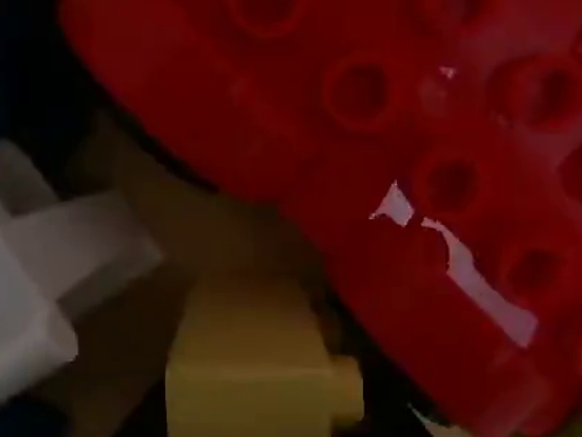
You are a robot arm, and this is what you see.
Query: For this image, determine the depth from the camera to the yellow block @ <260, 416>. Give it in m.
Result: 0.069 meters or so.
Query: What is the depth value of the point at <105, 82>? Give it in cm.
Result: Approximately 6.3 centimeters.
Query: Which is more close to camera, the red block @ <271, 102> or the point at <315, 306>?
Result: The red block @ <271, 102> is nearer the lens.
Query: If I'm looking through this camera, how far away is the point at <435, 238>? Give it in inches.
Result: The point at <435, 238> sits about 2.7 inches away.
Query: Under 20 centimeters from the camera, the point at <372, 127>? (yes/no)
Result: Yes.
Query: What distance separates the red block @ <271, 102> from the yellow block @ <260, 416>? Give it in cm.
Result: It comes to 3.8 centimeters.
